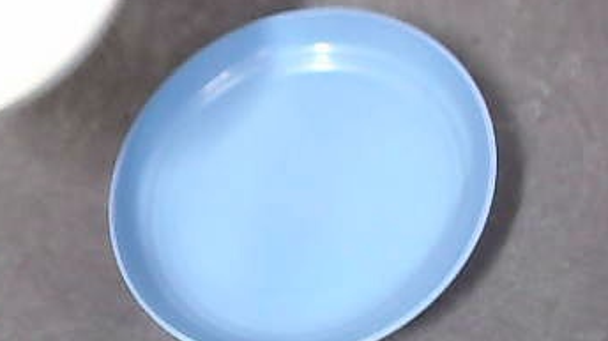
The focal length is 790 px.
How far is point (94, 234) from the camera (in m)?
0.455
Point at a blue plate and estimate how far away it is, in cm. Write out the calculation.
Position in the image: (304, 179)
Endpoints: (163, 327), (442, 47)
Size in pixels = √((442 − 163)² + (327 − 47)²) = 395 px
True size ≈ 19.6 cm
Depth = focal length × true size ÷ size in pixels = 790 × 19.6 ÷ 395 = 39.2 cm
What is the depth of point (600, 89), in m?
0.392
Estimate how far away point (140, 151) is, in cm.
44.2
